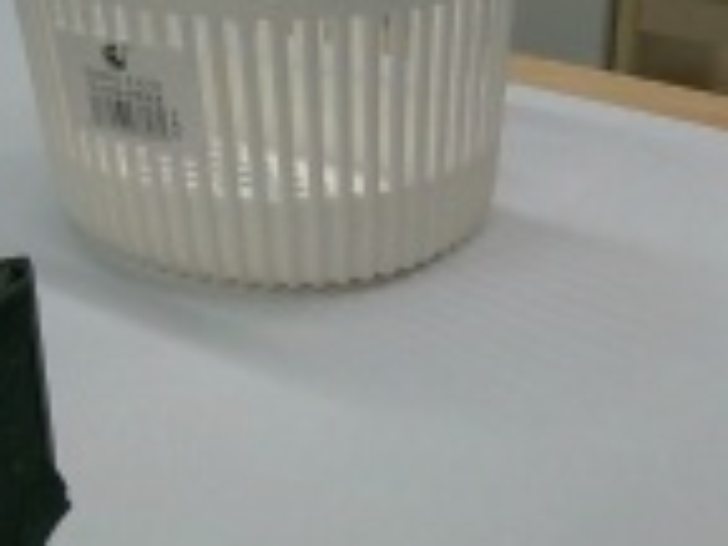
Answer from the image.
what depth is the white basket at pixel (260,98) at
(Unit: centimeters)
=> Maybe 28.9 cm.
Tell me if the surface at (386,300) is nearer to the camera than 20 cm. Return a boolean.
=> False
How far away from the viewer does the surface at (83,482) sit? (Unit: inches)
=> It's about 9.9 in away.
